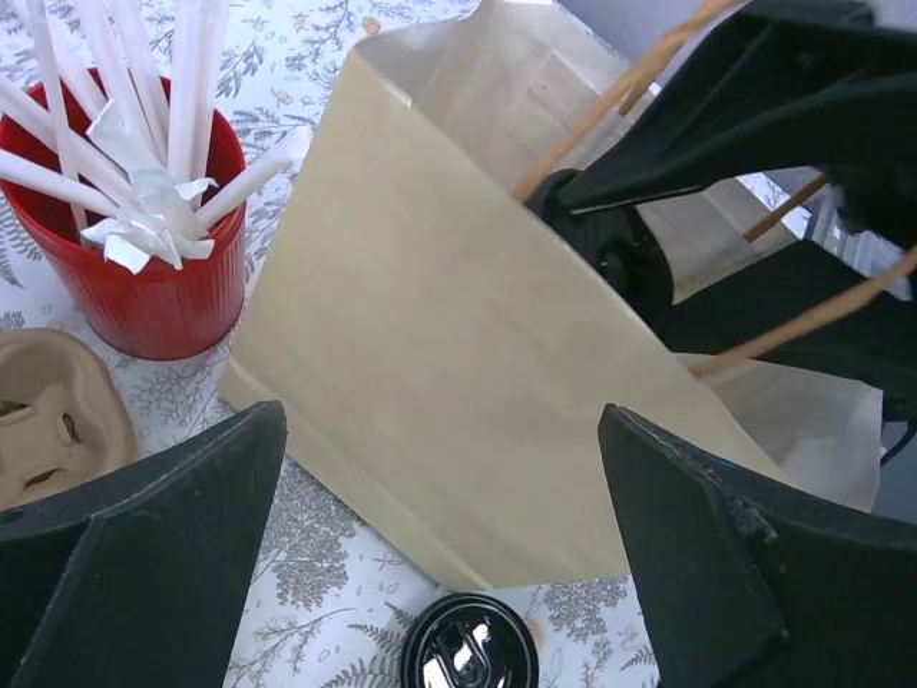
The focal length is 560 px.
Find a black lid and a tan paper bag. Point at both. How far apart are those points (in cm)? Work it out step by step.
Black lid: pixel (469, 641), depth ≈ 37.2 cm
Tan paper bag: pixel (444, 351), depth ≈ 21.6 cm
Difference in the image plane ≈ 19.4 cm
Depth difference = 37.2 - 21.6 = 15.6 cm
Total distance = sqrt(difference in the image plane^2 + depth difference^2) = sqrt(19.4^2 + 15.6^2) = 24.9 cm
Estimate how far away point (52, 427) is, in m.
0.327
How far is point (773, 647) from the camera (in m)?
0.071
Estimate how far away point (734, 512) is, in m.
0.081
